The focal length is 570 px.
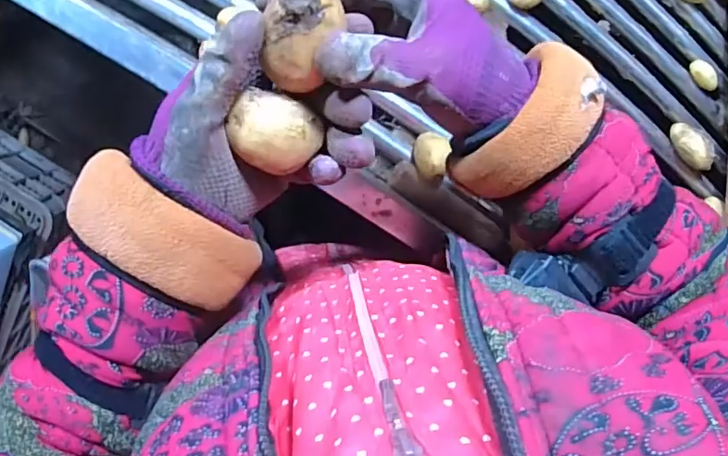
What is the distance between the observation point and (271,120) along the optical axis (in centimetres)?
26.7

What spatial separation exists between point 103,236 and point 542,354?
0.687 ft

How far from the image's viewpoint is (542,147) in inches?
10.72

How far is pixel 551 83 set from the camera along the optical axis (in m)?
0.268

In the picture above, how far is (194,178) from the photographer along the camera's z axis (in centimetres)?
26.8

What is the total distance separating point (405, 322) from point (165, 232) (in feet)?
0.396

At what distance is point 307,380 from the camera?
0.232 meters

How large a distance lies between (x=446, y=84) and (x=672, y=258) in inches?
6.56

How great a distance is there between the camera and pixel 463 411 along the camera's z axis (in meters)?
0.202

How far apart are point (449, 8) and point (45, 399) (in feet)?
0.963

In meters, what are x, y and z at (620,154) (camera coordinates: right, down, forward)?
(0.139, -0.042, 0.288)

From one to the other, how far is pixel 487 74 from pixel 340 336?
14.4cm

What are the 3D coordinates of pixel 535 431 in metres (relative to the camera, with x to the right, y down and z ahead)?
(0.061, 0.071, 0.186)

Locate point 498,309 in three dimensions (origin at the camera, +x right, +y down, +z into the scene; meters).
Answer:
(0.061, 0.036, 0.252)

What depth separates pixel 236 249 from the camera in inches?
11.53

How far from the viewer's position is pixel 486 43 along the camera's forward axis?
26.9 centimetres

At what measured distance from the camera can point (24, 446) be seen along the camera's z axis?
25.6cm
